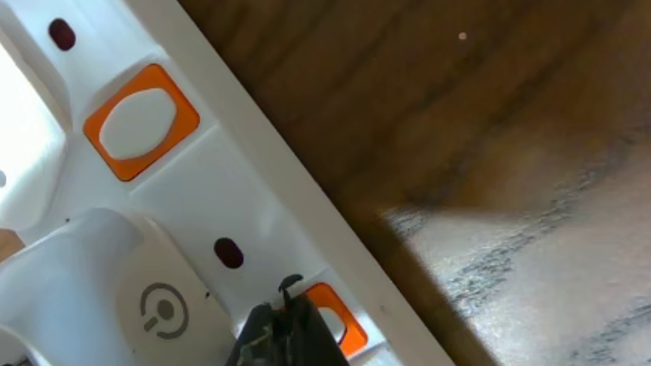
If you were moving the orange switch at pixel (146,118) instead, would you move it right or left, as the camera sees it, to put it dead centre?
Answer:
Right.
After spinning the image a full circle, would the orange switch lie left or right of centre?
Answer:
Left.
